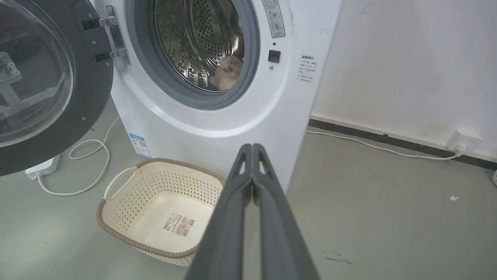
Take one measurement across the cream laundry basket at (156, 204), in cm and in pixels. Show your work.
True span ≈ 25.3 cm
Edge pixels: (138, 250), (175, 160)
Span in the image = √((175 - 138)² + (250 - 160)²) = 97 px
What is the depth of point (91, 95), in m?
0.465
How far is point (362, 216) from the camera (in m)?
0.636
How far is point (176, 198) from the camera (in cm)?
65.0
